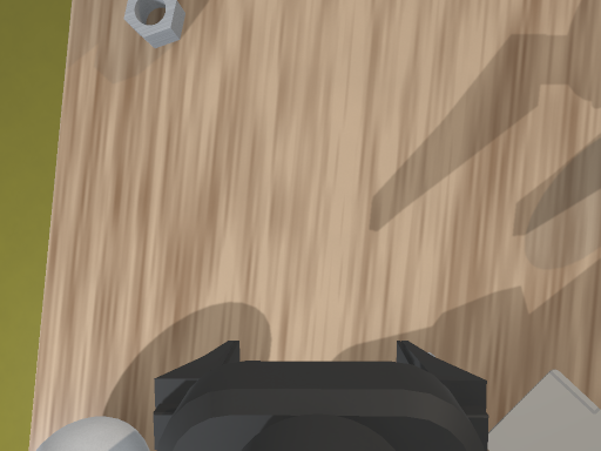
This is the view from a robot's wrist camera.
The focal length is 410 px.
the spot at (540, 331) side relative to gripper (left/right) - Right
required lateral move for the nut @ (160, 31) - Left
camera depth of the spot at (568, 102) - 21 cm
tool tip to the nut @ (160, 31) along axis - 5 cm
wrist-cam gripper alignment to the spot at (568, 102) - Right by 13 cm, up by 12 cm
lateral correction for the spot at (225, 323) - Left by 5 cm
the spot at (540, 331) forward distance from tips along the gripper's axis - 4 cm
